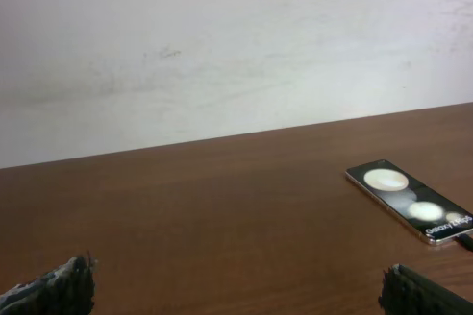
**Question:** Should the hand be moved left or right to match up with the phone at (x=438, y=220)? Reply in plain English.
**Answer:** Right, no doubt.

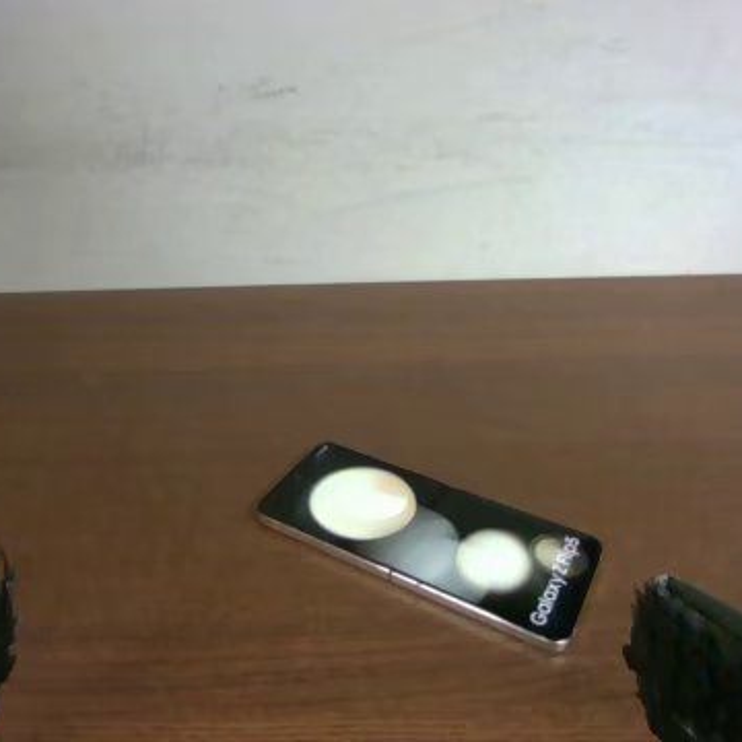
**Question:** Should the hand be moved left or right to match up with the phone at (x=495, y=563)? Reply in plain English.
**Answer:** Right, no doubt.

